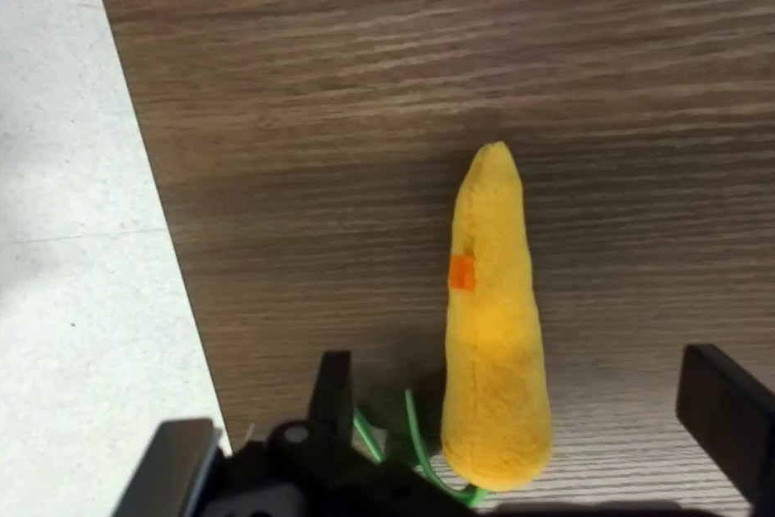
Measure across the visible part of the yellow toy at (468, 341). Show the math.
Actual span ≈ 8.6 cm
Endpoints: (453, 207), (487, 494)
Span in the image = √((487 - 453)² + (494 - 207)²) = 289 px
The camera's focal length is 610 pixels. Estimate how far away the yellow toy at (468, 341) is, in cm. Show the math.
Distance from the camera = focal length · actual span / span in the image = 610 · 8.6 / 289 = 18.2 cm
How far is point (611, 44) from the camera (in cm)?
17.6
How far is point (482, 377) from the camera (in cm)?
17.2
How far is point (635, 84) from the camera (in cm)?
18.1
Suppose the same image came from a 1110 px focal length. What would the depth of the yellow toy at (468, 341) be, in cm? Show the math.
Distance from the camera = focal length · actual span / span in the image = 1110 · 8.6 / 289 = 33.0 cm
